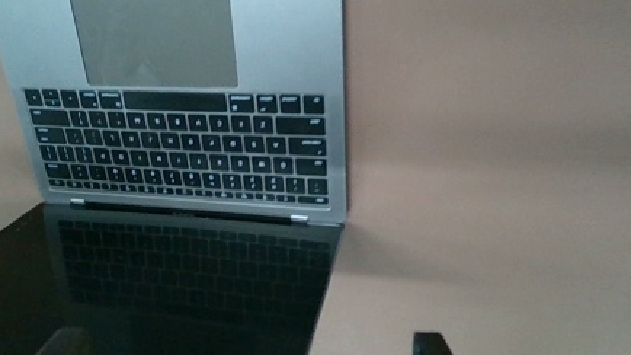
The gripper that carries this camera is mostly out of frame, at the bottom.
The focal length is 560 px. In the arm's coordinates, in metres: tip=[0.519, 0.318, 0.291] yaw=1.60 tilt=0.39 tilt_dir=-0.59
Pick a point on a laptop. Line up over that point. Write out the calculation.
Laptop: at (181, 98)
Going straight down, the gripper lands at: (363, 59)
Error right in the picture ≈ -0.148 m
Error up in the picture ≈ -0.039 m
Picture right, in the arm's axes = (cos(yaw), sin(yaw)) = (cos(1.60), sin(1.60)) = (-0.029, 1.000)
Picture up, in the arm's axes = (-sin(yaw), cos(yaw)) = (-1.000, -0.029)
Move = error right × picture right + error up × picture up = -0.148 × (-0.029, 1.000) + (-0.039) × (-1.000, -0.029) = (0.043, -0.147) m
New position = tip + move = (0.519, 0.318) + (0.043, -0.147) = (0.562, 0.171) m
Distance to move = √(0.043² + (-0.147)²) = 0.153 m
Lined up to begin with (within 0.02 m)? 0.153 ≥ 0.02, so no
